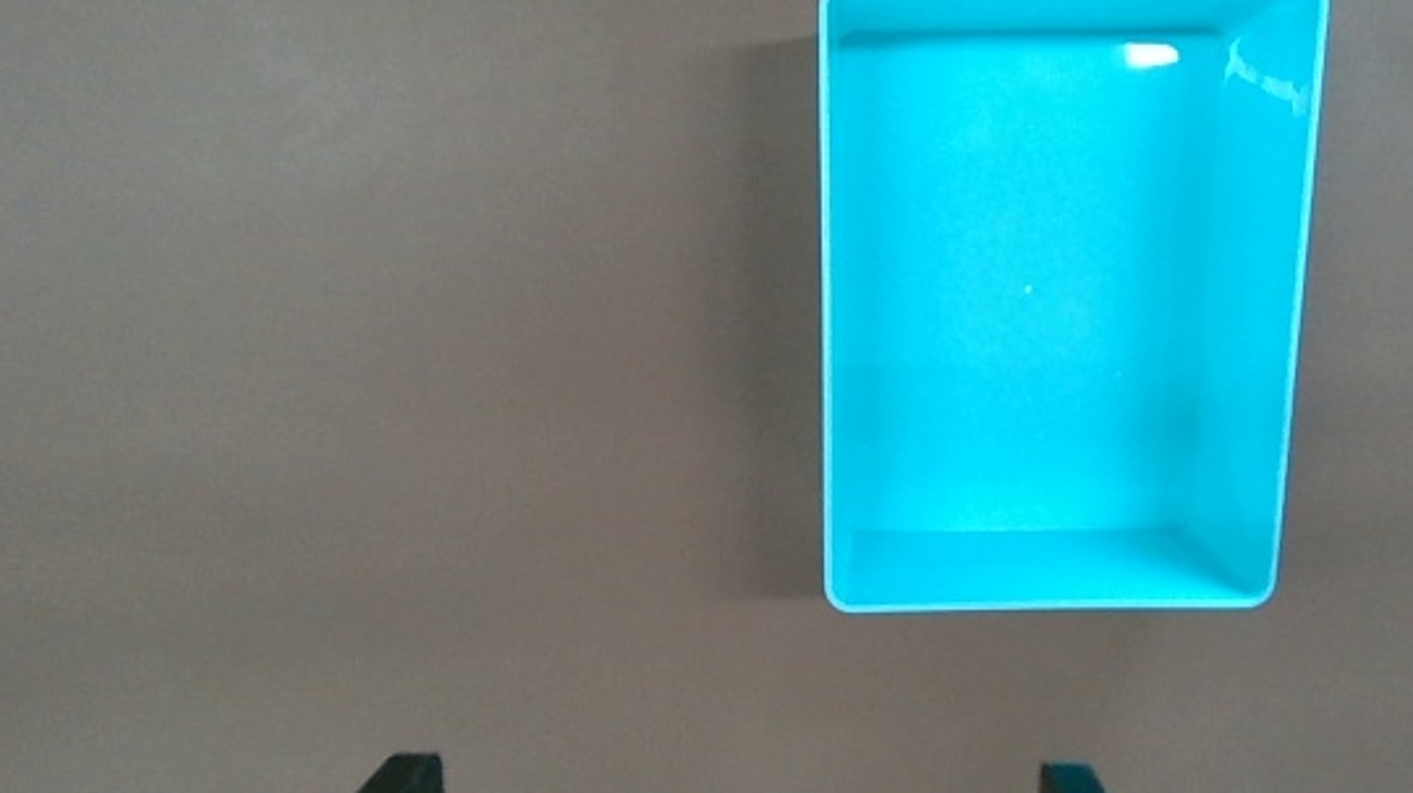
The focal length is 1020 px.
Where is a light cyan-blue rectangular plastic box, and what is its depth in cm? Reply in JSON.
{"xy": [1068, 160], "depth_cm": 58.8}
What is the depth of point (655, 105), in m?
0.582
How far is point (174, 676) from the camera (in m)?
0.659
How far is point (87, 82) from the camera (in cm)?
58.0
